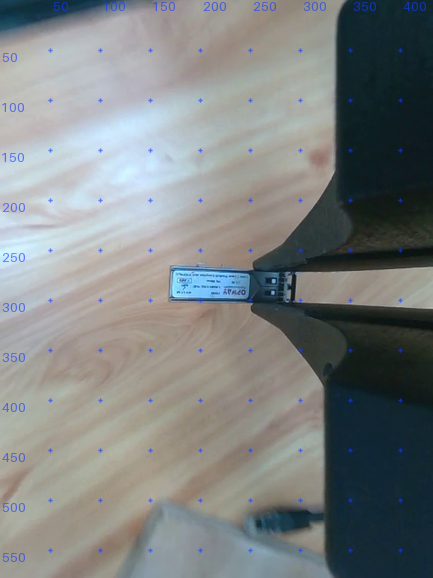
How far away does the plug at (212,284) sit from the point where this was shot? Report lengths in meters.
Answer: Approx. 0.132 m.
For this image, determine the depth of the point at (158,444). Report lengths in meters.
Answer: Approx. 0.206 m.
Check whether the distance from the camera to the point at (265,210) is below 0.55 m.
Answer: Yes.
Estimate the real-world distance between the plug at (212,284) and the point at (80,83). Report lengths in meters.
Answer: Approx. 0.135 m.
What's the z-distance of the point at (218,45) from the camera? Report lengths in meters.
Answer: Approx. 0.204 m.
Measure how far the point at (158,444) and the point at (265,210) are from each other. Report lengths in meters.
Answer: Approx. 0.155 m.
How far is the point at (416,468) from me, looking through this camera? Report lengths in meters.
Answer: Approx. 0.030 m.
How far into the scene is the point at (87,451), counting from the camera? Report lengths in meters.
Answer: Approx. 0.194 m.
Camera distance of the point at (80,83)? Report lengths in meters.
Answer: Approx. 0.182 m.
